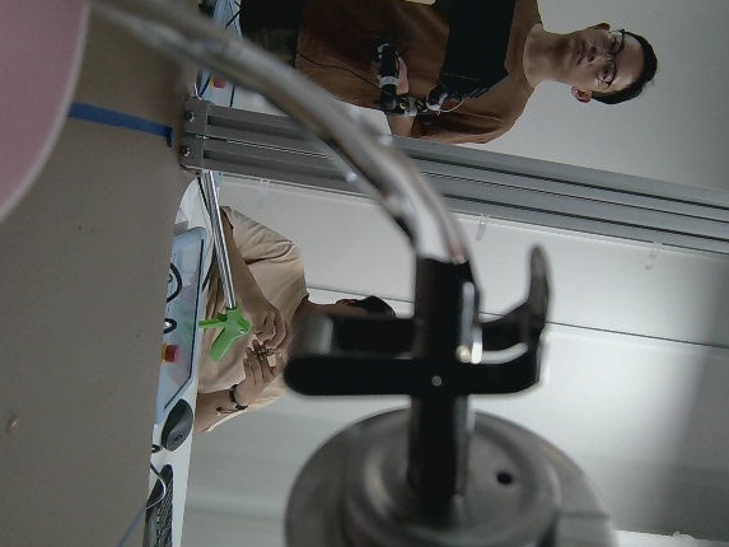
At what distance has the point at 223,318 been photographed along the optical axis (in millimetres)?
1151

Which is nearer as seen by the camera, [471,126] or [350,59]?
[350,59]

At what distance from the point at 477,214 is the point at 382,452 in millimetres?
413

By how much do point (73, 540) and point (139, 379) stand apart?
0.148m

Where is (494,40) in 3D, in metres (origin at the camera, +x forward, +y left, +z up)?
(1.157, -0.256, 0.460)

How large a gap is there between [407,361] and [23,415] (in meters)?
0.278

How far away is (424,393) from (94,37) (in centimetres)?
32.0

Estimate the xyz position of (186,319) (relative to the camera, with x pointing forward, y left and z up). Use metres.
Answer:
(1.024, 0.309, -0.081)

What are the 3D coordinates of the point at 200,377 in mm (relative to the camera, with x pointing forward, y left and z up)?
(1445, 402, -254)

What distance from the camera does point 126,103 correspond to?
1.411 feet

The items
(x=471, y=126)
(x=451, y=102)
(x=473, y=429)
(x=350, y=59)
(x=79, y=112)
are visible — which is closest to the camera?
(x=473, y=429)

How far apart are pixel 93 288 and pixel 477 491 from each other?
1.099 feet

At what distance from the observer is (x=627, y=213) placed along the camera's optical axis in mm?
577

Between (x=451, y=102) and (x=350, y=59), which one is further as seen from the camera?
(x=350, y=59)

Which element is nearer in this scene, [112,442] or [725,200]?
[112,442]

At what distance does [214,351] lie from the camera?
1.195 meters

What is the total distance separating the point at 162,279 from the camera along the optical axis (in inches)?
22.98

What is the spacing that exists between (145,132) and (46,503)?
28.2 centimetres

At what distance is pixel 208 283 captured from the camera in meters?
1.205

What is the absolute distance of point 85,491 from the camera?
0.466 metres

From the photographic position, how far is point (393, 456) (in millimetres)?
191

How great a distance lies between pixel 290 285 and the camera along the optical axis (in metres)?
1.558

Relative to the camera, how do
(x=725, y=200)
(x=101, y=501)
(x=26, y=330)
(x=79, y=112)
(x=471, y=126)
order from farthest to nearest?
1. (x=471, y=126)
2. (x=725, y=200)
3. (x=101, y=501)
4. (x=79, y=112)
5. (x=26, y=330)
